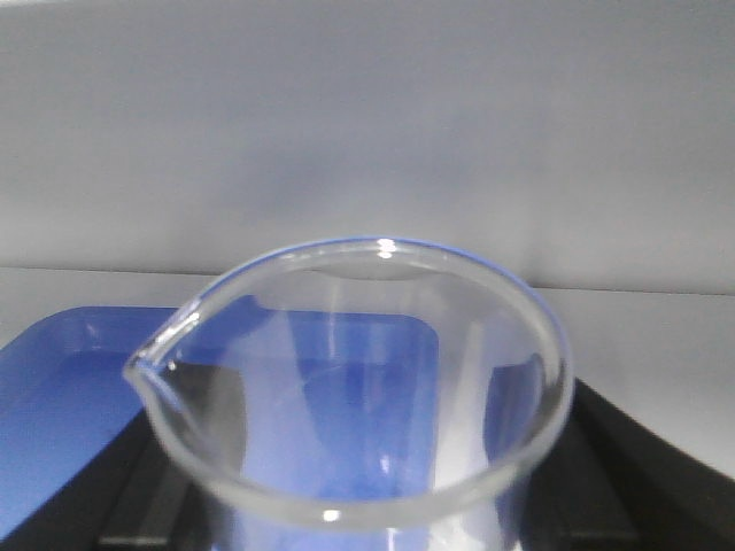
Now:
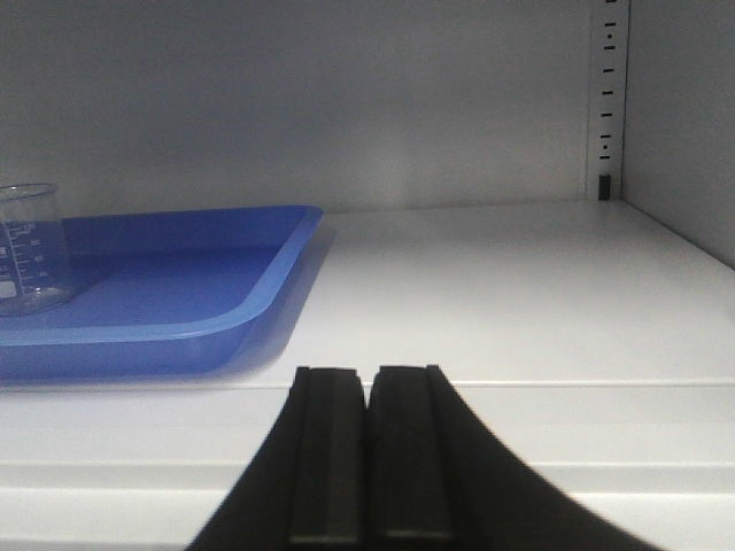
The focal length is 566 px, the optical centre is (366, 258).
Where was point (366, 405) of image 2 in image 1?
on the gripper
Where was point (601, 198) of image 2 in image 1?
out of view
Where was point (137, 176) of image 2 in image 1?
[242, 236]
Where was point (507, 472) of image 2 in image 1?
on the gripper
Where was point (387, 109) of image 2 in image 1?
[526, 187]
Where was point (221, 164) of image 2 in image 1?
[331, 231]
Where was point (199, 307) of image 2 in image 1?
hidden
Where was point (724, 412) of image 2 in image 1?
out of view
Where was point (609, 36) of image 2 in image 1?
out of view
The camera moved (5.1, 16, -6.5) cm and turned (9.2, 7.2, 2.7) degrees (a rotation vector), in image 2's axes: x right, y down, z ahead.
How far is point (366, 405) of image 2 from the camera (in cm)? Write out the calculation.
In image 1: it moves with the camera, so can't triangulate
Estimated depth ~ 9.9 cm
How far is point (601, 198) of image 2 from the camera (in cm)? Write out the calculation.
In image 1: out of view, so can't triangulate
Estimated depth ~ 55.7 cm
